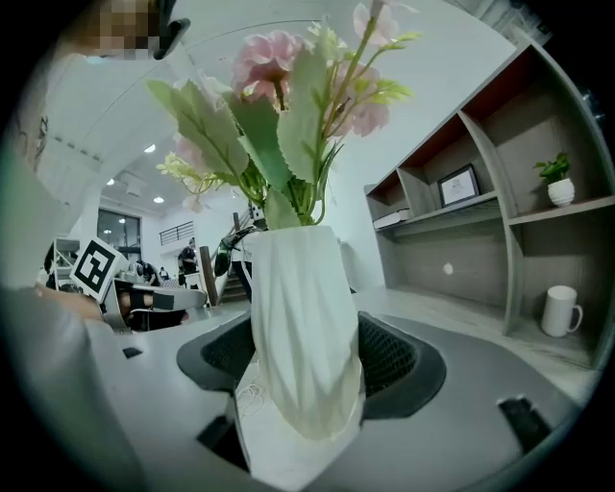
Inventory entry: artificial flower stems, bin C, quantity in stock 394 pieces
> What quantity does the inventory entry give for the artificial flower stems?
The entry gives a quantity of 394 pieces.
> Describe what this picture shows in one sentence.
A wide-angle view shows pink flowers in a white, ridged vase close to the camera, with a grey shelf unit on the right and a bright indoor space behind.
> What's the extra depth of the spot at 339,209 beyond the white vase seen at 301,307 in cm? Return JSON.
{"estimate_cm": 158.3}
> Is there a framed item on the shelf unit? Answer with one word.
Yes
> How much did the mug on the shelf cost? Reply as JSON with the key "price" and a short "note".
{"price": null, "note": "The photo can't show what the mug cost."}
